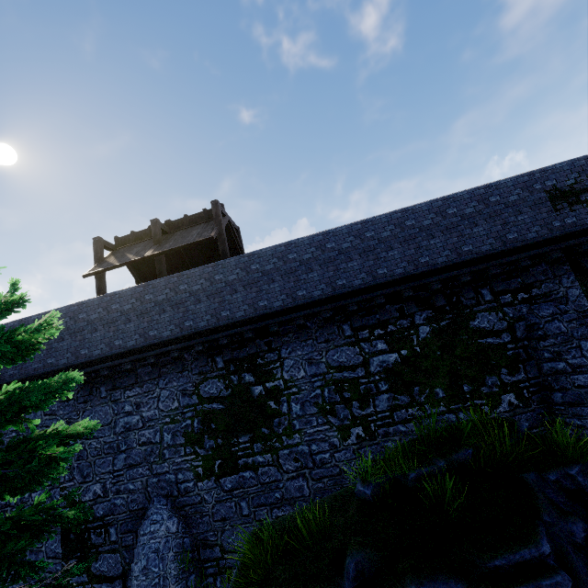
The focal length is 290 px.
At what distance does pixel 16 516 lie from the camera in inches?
192

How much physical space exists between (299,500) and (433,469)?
226 inches

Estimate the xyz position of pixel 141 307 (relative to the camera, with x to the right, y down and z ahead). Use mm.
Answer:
(-6134, 534, 11789)

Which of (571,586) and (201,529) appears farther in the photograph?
(201,529)

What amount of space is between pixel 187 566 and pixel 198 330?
7672 millimetres

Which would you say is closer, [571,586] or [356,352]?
[571,586]

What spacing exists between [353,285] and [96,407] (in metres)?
11.2

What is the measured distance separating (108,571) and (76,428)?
9.10 metres

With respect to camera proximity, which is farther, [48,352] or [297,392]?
[48,352]

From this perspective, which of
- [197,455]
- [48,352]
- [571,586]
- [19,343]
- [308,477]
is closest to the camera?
[571,586]

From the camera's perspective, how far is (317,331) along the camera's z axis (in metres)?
11.0

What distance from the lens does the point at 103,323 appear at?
11.9 metres

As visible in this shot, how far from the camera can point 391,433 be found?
388 inches

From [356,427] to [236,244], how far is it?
1024 centimetres

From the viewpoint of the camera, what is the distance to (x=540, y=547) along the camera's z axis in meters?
4.32

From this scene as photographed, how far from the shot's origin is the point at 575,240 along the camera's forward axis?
9859mm

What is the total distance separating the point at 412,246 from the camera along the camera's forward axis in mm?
10586

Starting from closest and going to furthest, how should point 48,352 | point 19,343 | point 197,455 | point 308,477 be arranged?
point 19,343 → point 308,477 → point 197,455 → point 48,352

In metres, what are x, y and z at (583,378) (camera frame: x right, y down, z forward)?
(8.34, 2.42, 8.46)

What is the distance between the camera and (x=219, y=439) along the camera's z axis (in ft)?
35.1

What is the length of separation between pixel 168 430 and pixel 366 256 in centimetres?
982

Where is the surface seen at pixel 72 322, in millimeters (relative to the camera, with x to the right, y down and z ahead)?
(-9162, 1157, 12141)

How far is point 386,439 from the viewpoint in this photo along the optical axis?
9.84 metres
